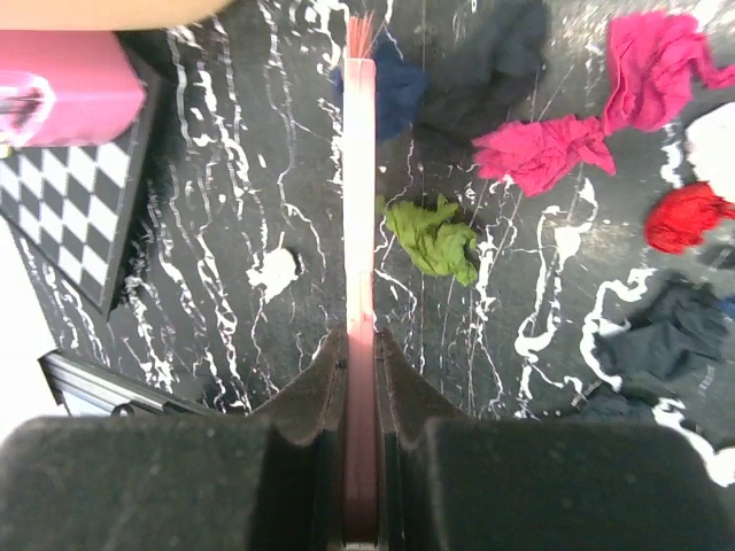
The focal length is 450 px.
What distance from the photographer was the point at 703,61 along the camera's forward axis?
189mm

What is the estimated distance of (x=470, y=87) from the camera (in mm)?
248

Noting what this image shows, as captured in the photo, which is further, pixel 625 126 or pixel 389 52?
pixel 389 52

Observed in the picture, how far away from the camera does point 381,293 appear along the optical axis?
33.6 cm

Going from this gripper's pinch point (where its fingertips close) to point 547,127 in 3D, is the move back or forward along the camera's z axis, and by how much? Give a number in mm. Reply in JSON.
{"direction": "forward", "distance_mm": 82}

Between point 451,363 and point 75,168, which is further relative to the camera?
point 75,168

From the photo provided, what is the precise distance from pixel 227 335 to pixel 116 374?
0.269m

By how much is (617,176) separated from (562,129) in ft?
0.126

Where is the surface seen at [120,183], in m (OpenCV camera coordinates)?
(-0.223, -0.087, 0.401)

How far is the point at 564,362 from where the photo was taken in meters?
0.287

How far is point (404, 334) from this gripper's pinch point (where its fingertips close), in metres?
0.195

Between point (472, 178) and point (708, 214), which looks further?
point (472, 178)

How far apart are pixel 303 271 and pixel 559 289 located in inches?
7.59

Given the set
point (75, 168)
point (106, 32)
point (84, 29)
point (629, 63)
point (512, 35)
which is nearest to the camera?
point (629, 63)

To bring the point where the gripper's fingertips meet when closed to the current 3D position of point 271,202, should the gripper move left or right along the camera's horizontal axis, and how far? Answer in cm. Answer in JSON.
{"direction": "left", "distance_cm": 7.4}

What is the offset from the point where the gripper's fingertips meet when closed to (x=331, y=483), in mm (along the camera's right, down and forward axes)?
(-3, 3, -100)

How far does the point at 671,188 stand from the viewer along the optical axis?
223 millimetres

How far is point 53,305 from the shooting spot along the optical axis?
24.34 inches

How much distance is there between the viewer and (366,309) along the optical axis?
5.26 inches

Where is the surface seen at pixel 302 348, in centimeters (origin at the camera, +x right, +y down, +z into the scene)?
(-5.9, 6.1, 40.4)

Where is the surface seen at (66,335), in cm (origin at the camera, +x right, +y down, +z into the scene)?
(-43.2, 8.0, 63.7)

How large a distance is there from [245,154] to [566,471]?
35.0cm

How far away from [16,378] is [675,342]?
2.756ft

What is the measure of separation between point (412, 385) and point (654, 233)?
0.628ft

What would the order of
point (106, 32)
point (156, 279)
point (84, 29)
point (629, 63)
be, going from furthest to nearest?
point (156, 279)
point (106, 32)
point (84, 29)
point (629, 63)

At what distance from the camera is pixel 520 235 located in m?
0.269

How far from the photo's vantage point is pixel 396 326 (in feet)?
1.121
